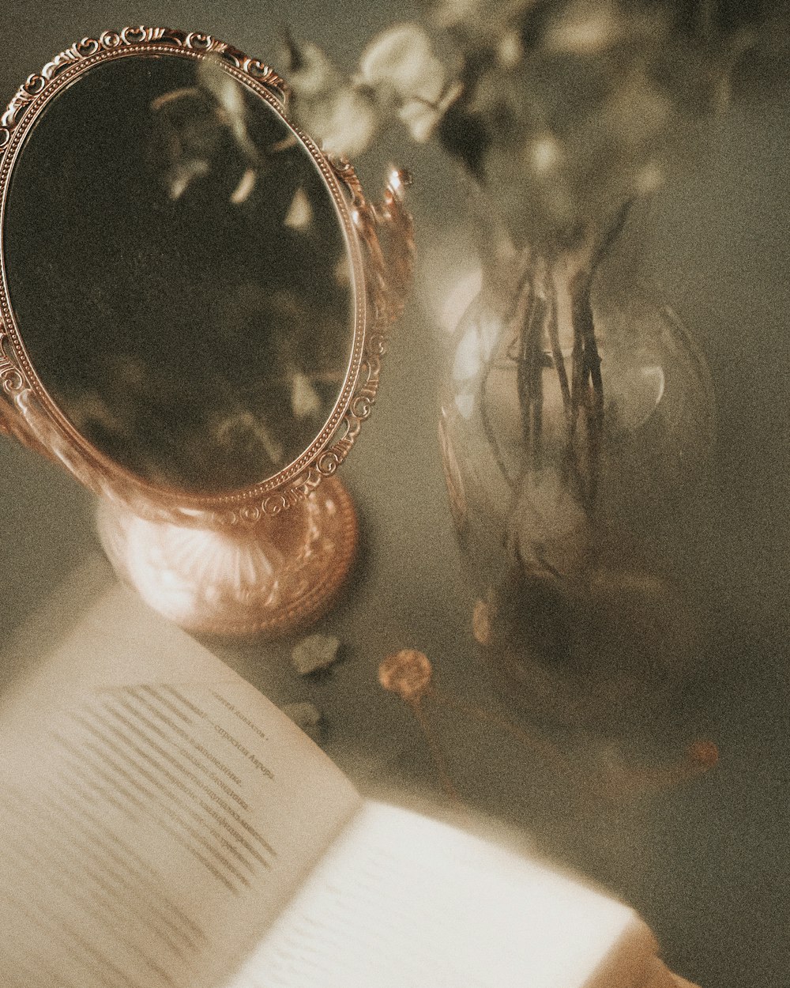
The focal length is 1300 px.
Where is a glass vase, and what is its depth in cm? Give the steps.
Position in the image: (577, 488)
Edges: (554, 255), (601, 725)
Apparent span = sqrt((601 - 554)**2 + (725 - 255)**2) = 472 px
True span ~ 17.6 cm
Distance from the camera = focal length * true span / apparent span = 1300 * 17.6 / 472 = 48.5 cm
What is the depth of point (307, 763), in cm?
47.0
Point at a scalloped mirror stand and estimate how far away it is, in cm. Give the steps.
Position in the image: (239, 564)
Edges: (114, 568), (354, 558)
Apparent span = sqrt((354 - 114)**2 + (568 - 558)**2) = 240 px
True span ~ 9.5 cm
Distance from the camera = focal length * true span / apparent span = 1300 * 9.5 / 240 = 51.5 cm
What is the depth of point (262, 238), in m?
0.450
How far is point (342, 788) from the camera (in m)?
0.473
